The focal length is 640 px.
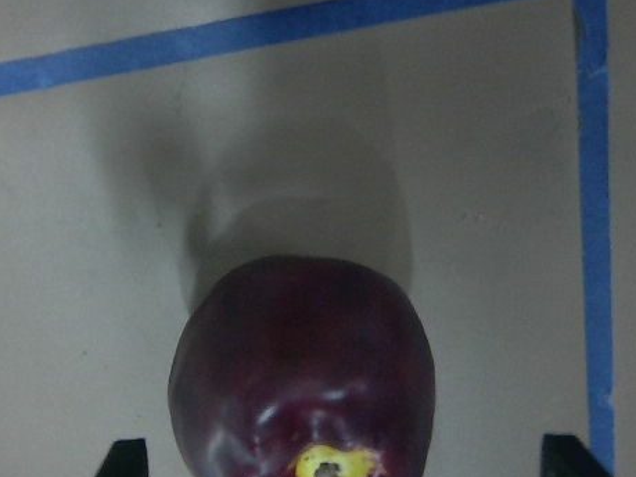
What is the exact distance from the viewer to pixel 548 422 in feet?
0.82

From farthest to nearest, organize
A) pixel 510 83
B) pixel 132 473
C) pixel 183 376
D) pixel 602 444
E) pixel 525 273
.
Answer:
pixel 602 444, pixel 525 273, pixel 510 83, pixel 183 376, pixel 132 473

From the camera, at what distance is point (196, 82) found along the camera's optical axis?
7.72 inches

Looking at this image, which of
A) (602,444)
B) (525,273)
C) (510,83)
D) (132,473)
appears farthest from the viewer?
(602,444)

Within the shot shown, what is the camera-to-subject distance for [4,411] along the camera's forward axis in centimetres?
23.2

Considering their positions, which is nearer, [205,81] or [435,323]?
[205,81]

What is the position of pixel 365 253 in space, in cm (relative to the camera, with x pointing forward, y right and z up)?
(22.1, 1.6, -0.5)

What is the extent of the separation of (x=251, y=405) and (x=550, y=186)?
0.409 feet

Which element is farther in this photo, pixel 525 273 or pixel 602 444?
pixel 602 444

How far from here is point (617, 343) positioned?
24.0cm

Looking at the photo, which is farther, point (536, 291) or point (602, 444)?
point (602, 444)

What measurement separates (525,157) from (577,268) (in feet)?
0.15

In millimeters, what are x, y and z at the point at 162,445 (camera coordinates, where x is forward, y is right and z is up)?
(242, -58, -78)

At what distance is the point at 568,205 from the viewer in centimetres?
22.0

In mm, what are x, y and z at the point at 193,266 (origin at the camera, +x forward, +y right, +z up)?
(218, -43, -10)

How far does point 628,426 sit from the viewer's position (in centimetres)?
25.4

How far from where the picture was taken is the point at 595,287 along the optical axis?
232 millimetres

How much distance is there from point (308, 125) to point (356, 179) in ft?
0.08

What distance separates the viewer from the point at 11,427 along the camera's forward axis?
235 mm

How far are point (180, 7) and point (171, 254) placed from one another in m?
0.08

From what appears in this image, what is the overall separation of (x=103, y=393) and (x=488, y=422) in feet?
0.47

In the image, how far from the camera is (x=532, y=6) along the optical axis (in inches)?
7.71

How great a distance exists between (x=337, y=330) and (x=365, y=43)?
89mm
